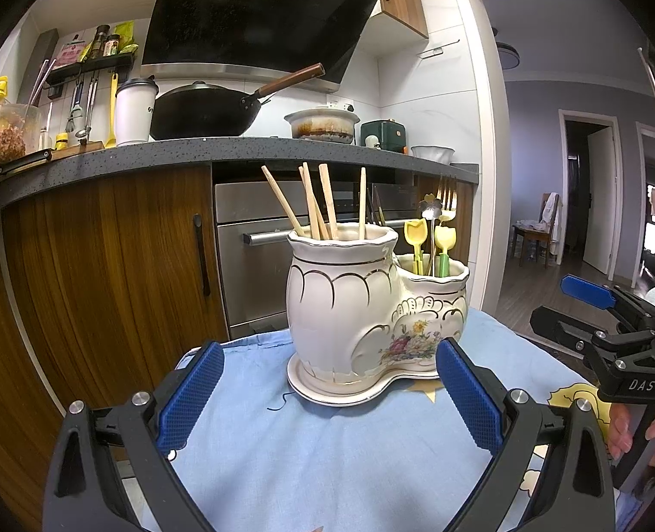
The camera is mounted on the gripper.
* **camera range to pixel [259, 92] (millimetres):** 534
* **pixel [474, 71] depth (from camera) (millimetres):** 806
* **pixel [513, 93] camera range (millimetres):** 2346
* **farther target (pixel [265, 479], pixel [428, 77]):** pixel [428, 77]
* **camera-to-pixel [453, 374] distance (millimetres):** 86
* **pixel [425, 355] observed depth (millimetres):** 219
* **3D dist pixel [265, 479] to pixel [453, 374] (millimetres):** 149
